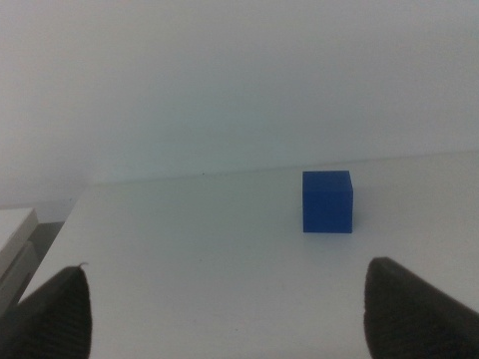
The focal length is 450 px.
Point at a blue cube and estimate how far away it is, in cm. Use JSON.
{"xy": [328, 197], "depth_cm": 46.8}
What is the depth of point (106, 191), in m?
0.65
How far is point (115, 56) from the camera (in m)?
0.60
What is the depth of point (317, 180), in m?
0.49
